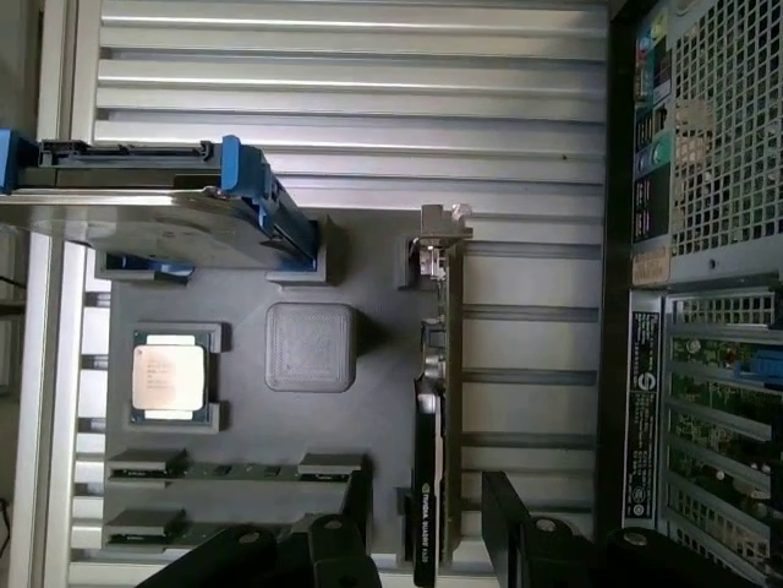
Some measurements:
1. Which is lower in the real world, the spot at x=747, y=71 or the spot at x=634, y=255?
It's the spot at x=634, y=255.
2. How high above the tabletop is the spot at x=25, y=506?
It's 0.0 cm up.
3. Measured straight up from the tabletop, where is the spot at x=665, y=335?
It's 2.1 cm up.
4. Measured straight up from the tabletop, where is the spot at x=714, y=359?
Its height is 6.4 cm.
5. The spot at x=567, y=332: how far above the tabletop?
It's 0.0 cm up.
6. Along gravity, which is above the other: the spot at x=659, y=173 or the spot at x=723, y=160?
It's the spot at x=723, y=160.
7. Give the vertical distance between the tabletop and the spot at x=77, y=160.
Its height is 15.6 cm.
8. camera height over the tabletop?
It's 30.0 cm up.
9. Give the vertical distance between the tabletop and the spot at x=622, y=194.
It's 2.0 cm up.
